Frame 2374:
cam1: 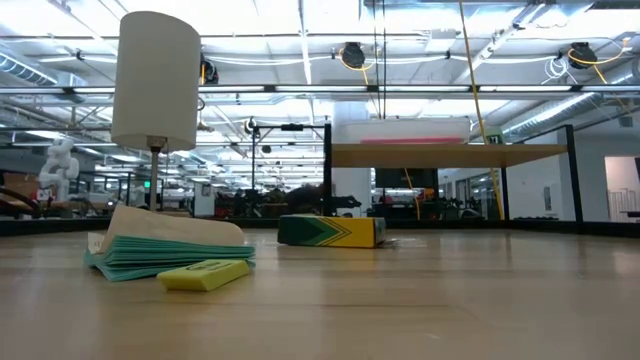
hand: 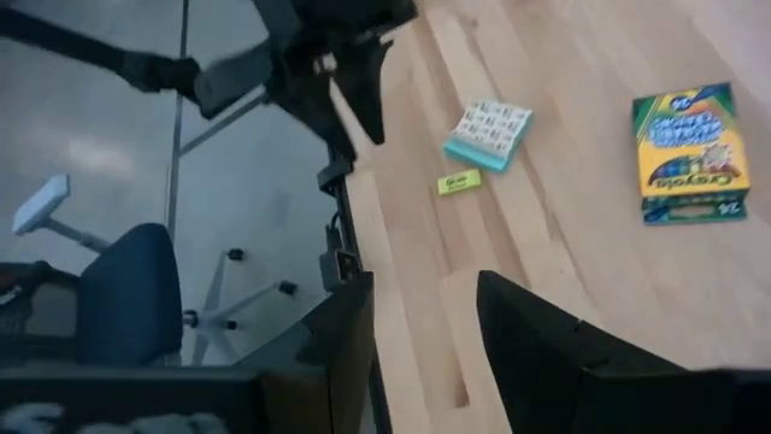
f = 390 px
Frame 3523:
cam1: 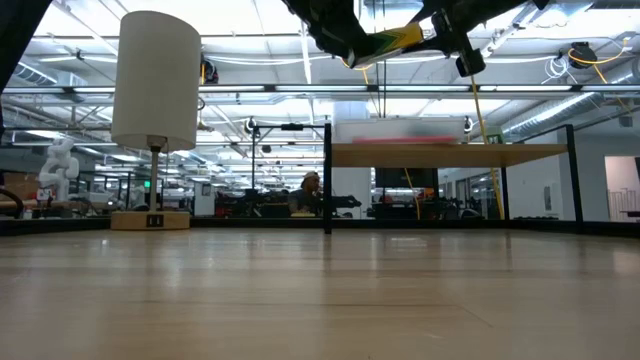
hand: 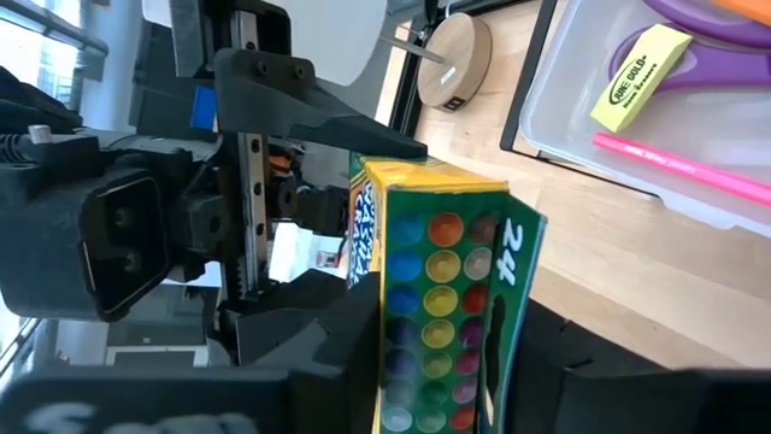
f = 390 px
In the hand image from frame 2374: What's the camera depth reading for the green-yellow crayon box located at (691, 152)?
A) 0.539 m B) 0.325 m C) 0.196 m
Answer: B) 0.325 m
